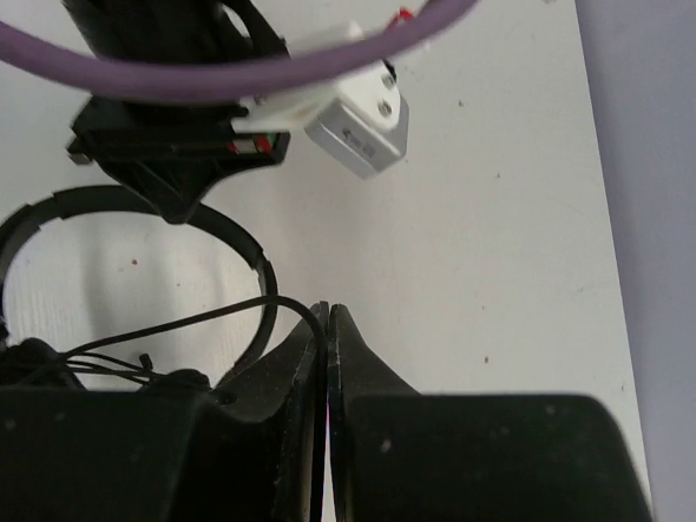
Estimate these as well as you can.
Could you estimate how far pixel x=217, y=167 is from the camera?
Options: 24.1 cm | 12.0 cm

24.1 cm

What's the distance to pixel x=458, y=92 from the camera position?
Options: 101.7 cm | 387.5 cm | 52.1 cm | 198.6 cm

52.1 cm

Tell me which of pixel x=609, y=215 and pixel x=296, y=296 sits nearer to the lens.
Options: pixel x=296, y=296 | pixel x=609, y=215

pixel x=296, y=296

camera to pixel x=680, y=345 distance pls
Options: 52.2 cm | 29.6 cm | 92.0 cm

52.2 cm

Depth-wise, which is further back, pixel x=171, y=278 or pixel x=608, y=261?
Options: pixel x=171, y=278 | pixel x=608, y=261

pixel x=608, y=261

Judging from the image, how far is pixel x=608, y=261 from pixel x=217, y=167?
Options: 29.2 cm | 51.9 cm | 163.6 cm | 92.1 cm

51.9 cm

